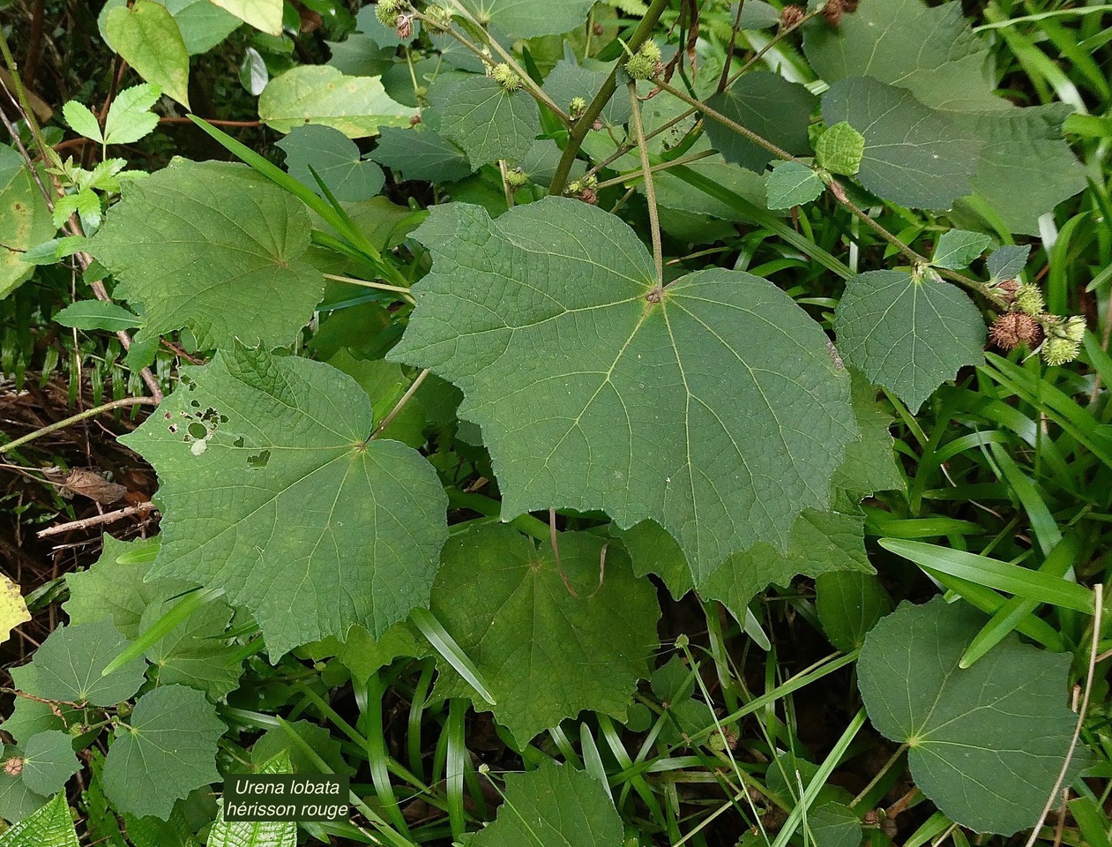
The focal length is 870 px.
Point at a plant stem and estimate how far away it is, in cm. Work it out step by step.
Position in the image: (647, 180)
Endpoints: (631, 80), (663, 283)
Size in the image = sqrt((663 - 631)**2 + (283 - 80)**2) = 206 px
Actual size ~ 3.7 cm
Distance = focal length * actual size / size in the image = 870 * 3.7 / 206 = 15.6 cm
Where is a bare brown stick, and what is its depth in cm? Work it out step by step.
Position in the image: (97, 520)
Endpoints: (34, 535), (153, 505)
Size in the image = sqrt((153 - 34)**2 + (535 - 505)**2) = 123 px
Actual size ~ 3.4 cm
Distance = focal length * actual size / size in the image = 870 * 3.4 / 123 = 24.0 cm
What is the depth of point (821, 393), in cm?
14.2
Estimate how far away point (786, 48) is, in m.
0.248
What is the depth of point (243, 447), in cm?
16.4
